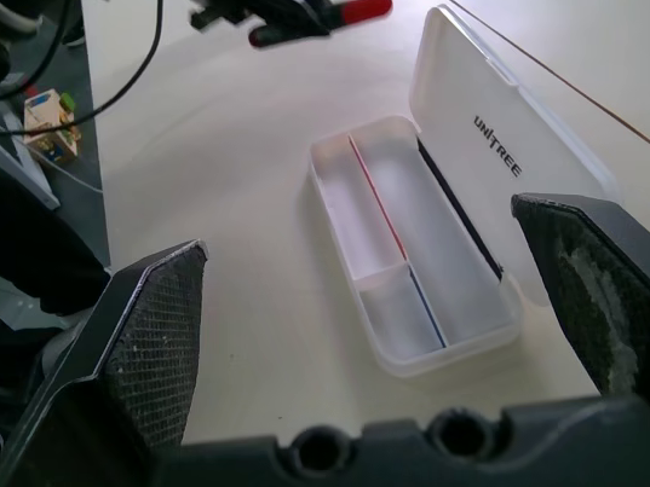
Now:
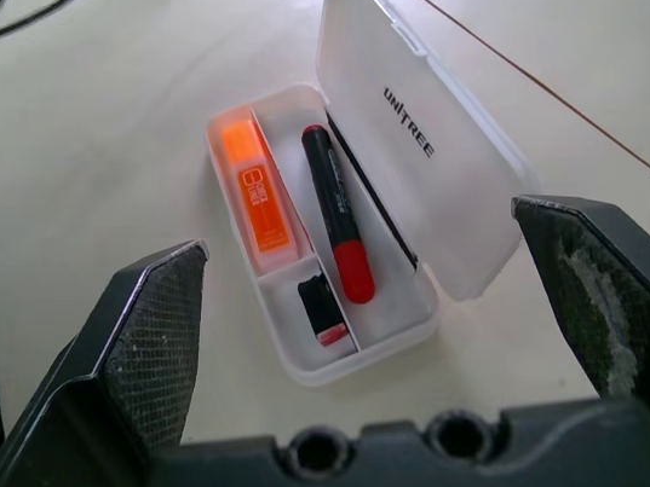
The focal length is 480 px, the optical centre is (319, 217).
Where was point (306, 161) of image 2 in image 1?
[399, 181]
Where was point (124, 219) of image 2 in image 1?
[237, 225]
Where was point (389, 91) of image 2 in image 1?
[479, 119]
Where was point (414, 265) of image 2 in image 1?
[499, 275]
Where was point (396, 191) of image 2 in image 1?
[483, 208]
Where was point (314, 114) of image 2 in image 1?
[406, 140]
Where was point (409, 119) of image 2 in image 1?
[498, 143]
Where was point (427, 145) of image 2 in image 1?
[515, 166]
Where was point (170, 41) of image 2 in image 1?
[277, 78]
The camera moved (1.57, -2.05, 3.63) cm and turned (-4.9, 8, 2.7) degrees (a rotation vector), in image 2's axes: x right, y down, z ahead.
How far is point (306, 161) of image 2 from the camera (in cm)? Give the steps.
Same point in image 1: (399, 181)
Lens distortion: small
Without the rotation = (399, 181) rotated by (4.9, -8, -2.7) degrees = (329, 138)
Parallax in x = 329 − 306 = 23 px
Pixels from centre = 329 − 319 = 10 px
Depth = (focal length × move right − pixels from centre × move ahead) ÷ parallax = (480 × 1.57 − 10 × 3.63) ÷ 23 = (753.6 − 36.3) ÷ 23 = 717.3 ÷ 23 = 31.2 cm
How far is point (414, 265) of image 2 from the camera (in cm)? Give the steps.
Same point in image 1: (499, 275)
Lens distortion: small
Without the rotation = (499, 275) rotated by (4.9, -8, -2.7) degrees = (427, 226)
Parallax in y = 226 − 265 = -39 px
Pixels from centre = 226 − 217 = 9 px
Depth = (focal length × move down − pixels from centre × move ahead) ÷ parallax = (480 × (-2.05) − 9 × 3.63) ÷ (-39) = (-984 − 32.67) ÷ (-39) = -1016.67 ÷ (-39) = 26.1 cm
